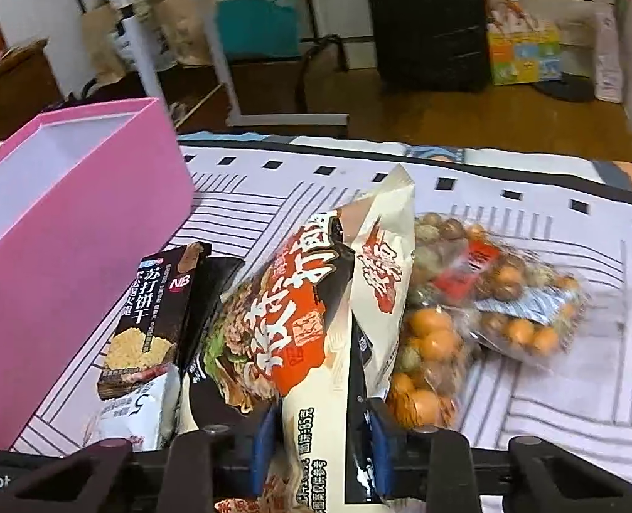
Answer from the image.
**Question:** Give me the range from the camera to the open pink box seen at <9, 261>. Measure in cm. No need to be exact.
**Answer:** It's about 25 cm away.

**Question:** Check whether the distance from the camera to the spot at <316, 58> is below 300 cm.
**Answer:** Yes.

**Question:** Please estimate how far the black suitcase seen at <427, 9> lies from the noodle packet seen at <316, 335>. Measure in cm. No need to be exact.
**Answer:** About 139 cm.

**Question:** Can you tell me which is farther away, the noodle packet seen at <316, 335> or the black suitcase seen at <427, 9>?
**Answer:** The black suitcase is deeper.

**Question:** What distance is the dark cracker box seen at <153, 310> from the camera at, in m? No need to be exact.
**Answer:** Roughly 0.29 m from the viewpoint.

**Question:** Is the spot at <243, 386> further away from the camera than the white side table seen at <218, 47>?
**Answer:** No.

